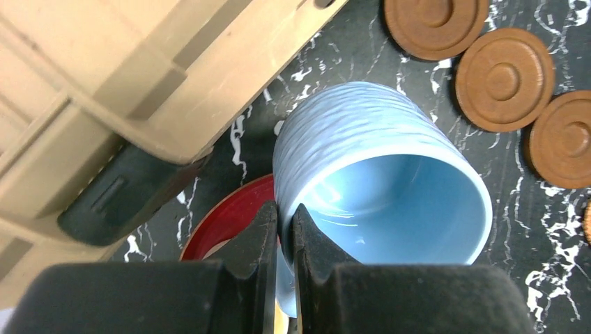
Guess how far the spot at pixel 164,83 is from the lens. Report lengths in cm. 11.9 cm.
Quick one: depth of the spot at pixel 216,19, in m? 0.118 m from the camera.
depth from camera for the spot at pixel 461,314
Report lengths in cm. Roughly 3.0 cm from the viewpoint.
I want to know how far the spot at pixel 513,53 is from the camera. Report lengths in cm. Approximately 31.8 cm.
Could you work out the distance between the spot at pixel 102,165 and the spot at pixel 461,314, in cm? Estimated: 13.3 cm.
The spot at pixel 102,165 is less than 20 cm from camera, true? yes
